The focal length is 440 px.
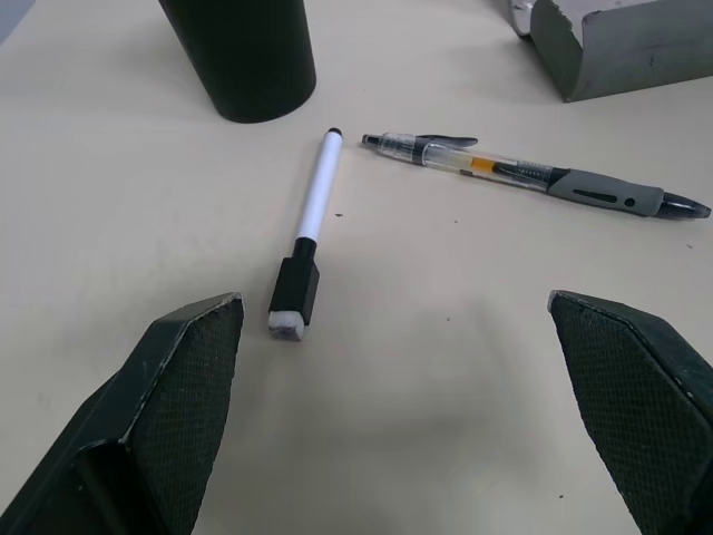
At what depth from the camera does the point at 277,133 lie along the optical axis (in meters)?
0.228

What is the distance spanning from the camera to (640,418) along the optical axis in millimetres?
69

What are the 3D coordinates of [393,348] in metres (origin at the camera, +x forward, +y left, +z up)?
(0.146, -0.012, -0.026)

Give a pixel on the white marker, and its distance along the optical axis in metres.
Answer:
(308,240), 0.171 metres

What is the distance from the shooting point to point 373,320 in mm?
154

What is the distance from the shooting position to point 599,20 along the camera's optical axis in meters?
0.185

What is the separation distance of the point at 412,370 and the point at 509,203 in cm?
8.4

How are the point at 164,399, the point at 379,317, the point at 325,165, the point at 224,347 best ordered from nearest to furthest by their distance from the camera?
the point at 164,399 < the point at 224,347 < the point at 379,317 < the point at 325,165

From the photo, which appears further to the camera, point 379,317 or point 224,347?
point 379,317

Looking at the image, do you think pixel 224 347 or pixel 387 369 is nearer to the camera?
pixel 224 347

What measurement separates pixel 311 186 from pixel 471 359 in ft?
0.331

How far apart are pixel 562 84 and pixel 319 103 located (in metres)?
0.125

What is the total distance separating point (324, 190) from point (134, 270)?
0.087 m

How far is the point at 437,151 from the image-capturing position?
0.636 feet

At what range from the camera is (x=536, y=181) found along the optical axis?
0.581 ft

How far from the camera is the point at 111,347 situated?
0.532ft

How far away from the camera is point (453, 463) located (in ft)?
0.369

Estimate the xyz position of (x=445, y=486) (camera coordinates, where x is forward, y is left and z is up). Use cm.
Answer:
(10.9, -2.2, -5.4)
